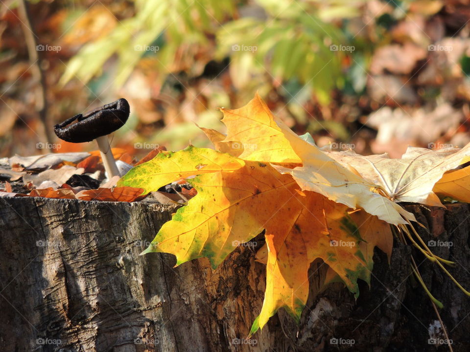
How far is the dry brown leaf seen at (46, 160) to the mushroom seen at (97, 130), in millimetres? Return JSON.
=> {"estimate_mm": 87}
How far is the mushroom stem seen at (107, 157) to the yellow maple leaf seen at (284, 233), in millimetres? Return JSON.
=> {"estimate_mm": 137}
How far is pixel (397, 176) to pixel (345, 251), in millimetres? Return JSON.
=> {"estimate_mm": 64}
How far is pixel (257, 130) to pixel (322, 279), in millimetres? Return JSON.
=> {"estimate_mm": 101}
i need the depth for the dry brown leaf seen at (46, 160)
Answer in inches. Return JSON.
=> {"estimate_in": 21.0}
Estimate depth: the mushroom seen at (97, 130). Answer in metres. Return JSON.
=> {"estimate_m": 0.464}
